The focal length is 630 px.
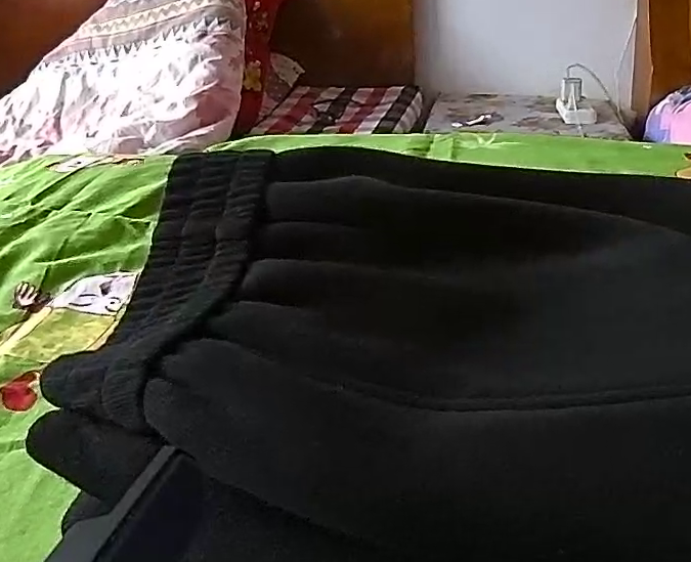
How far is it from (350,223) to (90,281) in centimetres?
21.2

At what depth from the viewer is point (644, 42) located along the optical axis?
1.412 meters

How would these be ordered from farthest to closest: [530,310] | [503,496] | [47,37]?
[47,37] > [530,310] > [503,496]

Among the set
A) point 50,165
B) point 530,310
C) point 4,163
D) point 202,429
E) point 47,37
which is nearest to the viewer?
point 202,429

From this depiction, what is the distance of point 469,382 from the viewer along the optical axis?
17.2cm

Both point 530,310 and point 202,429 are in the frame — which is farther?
point 530,310

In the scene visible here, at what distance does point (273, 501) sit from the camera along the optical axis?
14.7 cm

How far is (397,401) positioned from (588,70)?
1646 millimetres

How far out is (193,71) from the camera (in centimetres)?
122.1

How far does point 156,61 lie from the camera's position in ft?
4.184

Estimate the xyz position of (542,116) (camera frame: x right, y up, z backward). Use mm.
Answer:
(459, 396, -1418)

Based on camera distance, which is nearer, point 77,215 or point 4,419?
point 4,419

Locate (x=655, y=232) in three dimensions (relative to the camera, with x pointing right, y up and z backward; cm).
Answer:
(13.5, 2.1, -25.3)

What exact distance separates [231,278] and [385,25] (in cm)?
152.7

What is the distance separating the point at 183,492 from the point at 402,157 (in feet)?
0.747

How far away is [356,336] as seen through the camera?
197 millimetres

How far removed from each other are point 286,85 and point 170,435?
1546mm

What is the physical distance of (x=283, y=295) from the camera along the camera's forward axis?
0.219 meters

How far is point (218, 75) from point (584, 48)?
96.9cm

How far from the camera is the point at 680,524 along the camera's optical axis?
12.1 centimetres

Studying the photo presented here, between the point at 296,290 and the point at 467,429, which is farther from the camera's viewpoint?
the point at 296,290

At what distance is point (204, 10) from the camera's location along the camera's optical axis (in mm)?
1299

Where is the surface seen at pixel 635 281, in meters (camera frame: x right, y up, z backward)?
(0.109, 0.000, -0.222)
